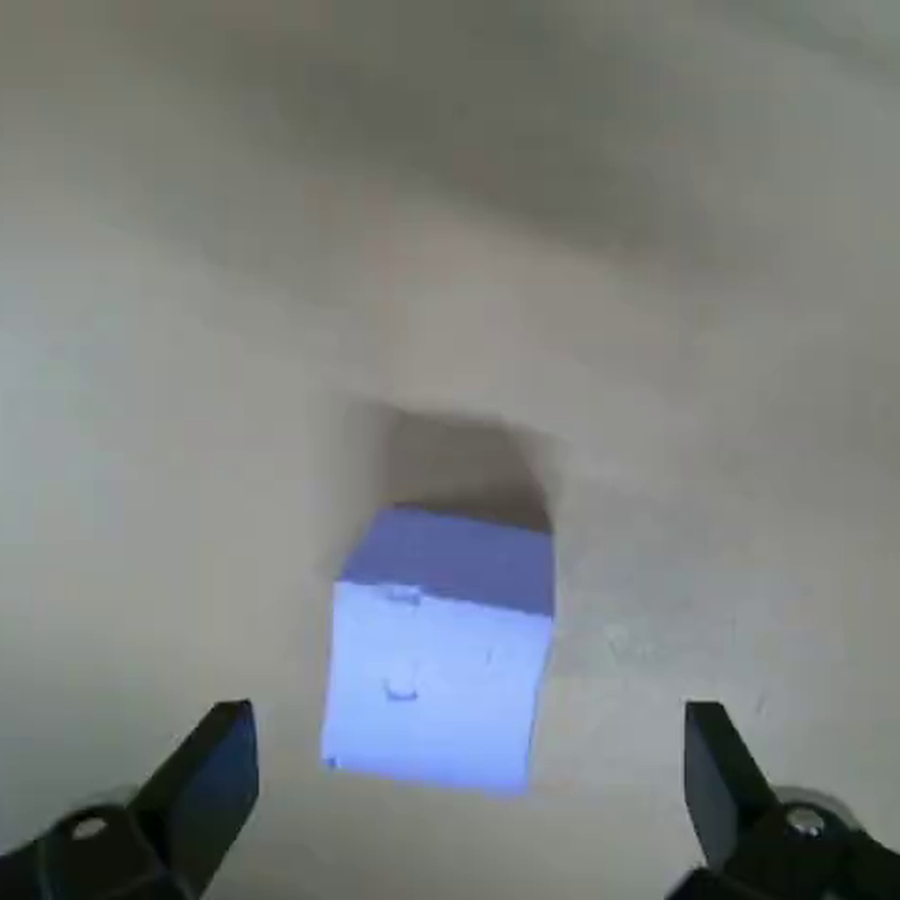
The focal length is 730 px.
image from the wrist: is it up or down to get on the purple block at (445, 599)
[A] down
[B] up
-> B
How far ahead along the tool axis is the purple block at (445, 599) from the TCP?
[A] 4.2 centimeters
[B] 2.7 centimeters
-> B
